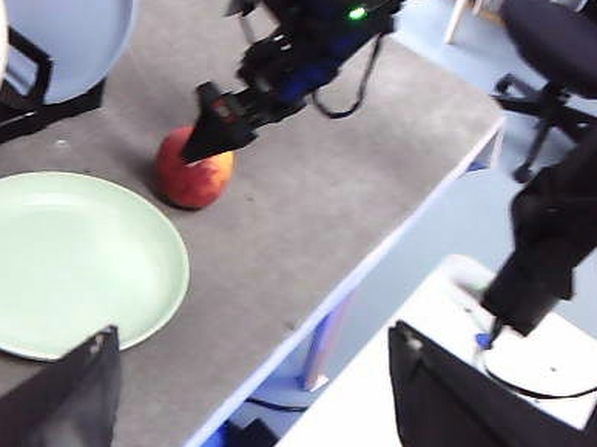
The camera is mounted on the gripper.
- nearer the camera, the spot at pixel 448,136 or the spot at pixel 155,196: spot at pixel 155,196
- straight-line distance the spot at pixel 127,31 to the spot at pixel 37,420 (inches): 24.2
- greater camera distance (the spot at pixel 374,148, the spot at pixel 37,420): spot at pixel 374,148
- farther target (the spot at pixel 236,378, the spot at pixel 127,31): spot at pixel 127,31
